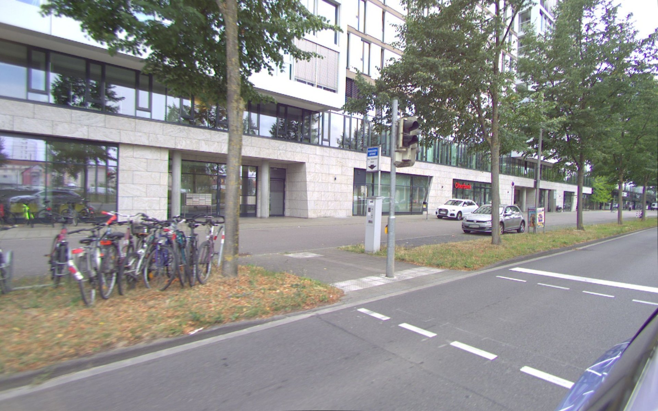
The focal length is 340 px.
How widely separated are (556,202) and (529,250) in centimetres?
5051

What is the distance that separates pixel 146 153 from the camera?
1668 centimetres

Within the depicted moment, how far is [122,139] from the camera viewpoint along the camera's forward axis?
1576 cm

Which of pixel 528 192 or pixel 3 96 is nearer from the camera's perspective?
pixel 3 96

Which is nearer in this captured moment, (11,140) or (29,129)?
(29,129)

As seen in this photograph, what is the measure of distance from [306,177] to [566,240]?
14.6 meters

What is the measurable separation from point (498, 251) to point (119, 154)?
639 inches

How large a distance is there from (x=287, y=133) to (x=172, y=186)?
754cm

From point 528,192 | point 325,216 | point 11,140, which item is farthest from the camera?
point 528,192

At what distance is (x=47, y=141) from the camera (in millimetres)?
14459

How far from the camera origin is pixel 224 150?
18.9 m

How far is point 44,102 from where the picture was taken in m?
14.1

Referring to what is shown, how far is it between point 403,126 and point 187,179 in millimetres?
23601

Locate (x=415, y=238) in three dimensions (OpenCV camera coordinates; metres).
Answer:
(3.69, 1.43, 13.78)

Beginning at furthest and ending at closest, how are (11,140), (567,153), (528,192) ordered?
(528,192) → (567,153) → (11,140)

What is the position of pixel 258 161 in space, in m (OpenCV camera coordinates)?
(-4.39, -2.57, 22.66)

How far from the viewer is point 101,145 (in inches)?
621

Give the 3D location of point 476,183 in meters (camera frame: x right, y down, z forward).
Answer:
(16.67, -1.90, 37.28)

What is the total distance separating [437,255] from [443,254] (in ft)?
0.80

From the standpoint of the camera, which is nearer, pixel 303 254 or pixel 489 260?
pixel 489 260

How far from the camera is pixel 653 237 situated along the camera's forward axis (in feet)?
52.7

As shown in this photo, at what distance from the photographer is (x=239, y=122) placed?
17.9 ft

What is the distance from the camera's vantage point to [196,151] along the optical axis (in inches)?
751
